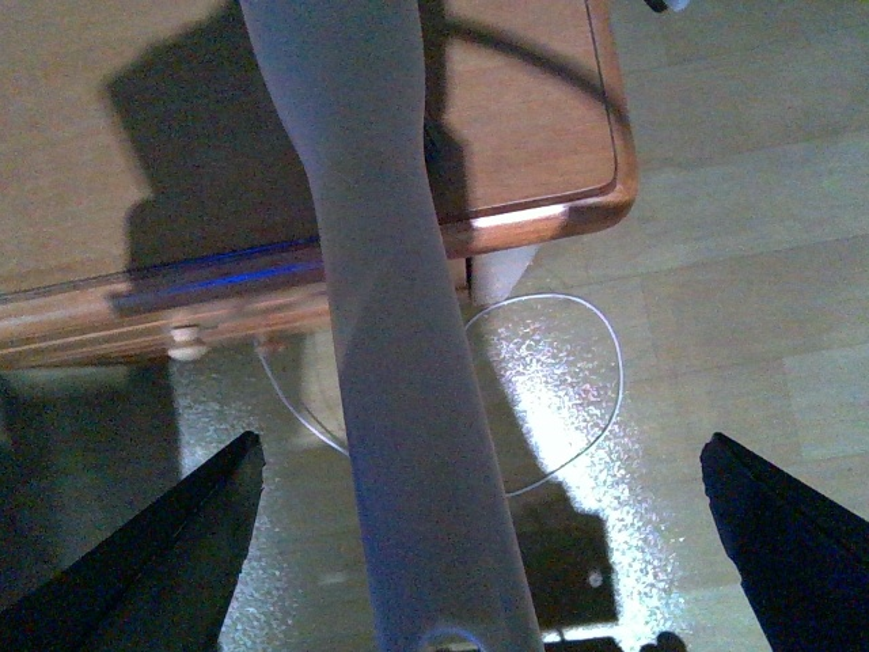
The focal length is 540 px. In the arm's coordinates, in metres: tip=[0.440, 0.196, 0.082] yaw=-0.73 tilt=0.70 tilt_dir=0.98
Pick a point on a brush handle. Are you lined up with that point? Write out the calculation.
Brush handle: at (395, 341)
Spot straight below the gripper: (477, 453)
Gap right in the image ≈ -0.014 m
Gap up in the image ≈ 0.018 m
Image right, in the arm's axes = (cos(yaw), sin(yaw)) = (cos(-0.73), sin(-0.73)) = (0.745, -0.667)
Image up, in the arm's axes = (-sin(yaw), cos(yaw)) = (0.667, 0.745)
Move = gap right × image right + gap up × image up = -0.014 × (0.745, -0.667) + 0.018 × (0.667, 0.745) = (0.002, 0.023) m
New position = tip + move = (0.440, 0.196) + (0.002, 0.023) = (0.442, 0.219) m
Distance to move = √(0.002² + 0.023²) = 0.023 m
Lined up (within 0.02 m)? 0.023 ≥ 0.02, so no
